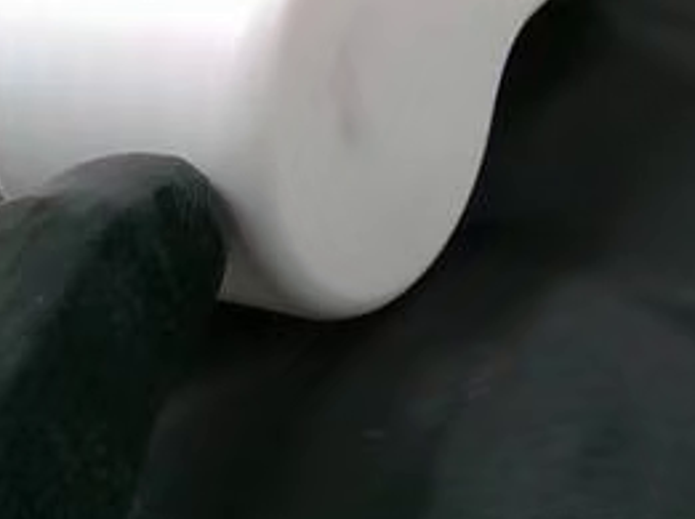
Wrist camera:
[INFO] farther from viewpoint the point at (1, 278) vs the point at (621, 200): point at (621, 200)
[INFO] depth of the point at (179, 259) (meters): 0.096
[INFO] the point at (179, 259)–the point at (360, 272) distance (meters): 0.026
